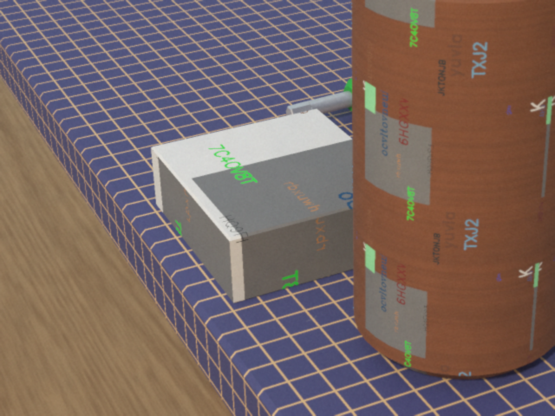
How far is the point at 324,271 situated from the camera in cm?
47.1

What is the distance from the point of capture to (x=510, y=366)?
41.0cm

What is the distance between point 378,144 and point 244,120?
0.215 metres

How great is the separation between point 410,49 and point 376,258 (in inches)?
2.99

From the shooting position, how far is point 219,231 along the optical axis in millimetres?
455

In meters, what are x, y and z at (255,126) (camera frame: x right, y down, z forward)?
(-0.009, -0.033, 0.524)

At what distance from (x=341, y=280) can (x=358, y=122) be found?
0.311 ft

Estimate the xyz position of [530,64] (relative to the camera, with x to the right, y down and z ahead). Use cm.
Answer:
(7.1, -4.0, 35.8)

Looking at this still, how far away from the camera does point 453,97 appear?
36.2 cm

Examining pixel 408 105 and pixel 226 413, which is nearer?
pixel 408 105

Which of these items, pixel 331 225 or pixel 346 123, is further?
pixel 346 123

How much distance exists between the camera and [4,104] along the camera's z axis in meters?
2.331

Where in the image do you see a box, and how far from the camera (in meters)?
[262,201], 0.469 meters

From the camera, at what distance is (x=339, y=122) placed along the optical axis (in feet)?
1.927

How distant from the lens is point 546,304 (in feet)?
1.336

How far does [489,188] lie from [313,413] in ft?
0.304

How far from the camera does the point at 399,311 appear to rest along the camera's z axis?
1.334 feet

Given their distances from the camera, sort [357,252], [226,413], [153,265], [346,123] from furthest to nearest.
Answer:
[226,413] > [346,123] > [153,265] > [357,252]
